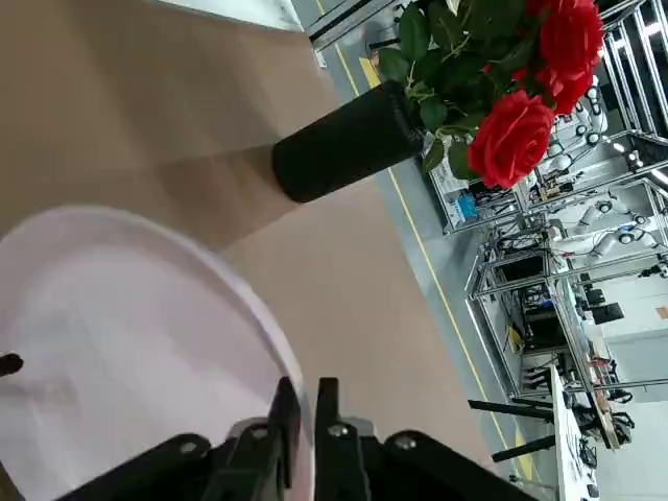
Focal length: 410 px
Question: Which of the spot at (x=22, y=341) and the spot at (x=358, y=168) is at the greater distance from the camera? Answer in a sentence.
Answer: The farther one is the spot at (x=358, y=168).

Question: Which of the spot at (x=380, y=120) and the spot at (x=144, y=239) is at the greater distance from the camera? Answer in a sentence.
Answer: The farther one is the spot at (x=380, y=120).

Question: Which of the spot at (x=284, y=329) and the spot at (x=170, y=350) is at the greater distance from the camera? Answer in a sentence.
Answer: The farther one is the spot at (x=284, y=329).

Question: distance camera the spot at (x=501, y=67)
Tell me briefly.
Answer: Estimated at 0.431 meters.

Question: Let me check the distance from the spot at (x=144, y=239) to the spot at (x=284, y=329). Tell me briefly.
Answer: Best guess: 0.308 meters.

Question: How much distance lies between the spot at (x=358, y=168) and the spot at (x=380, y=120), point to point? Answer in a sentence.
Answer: That's roughly 0.066 meters.

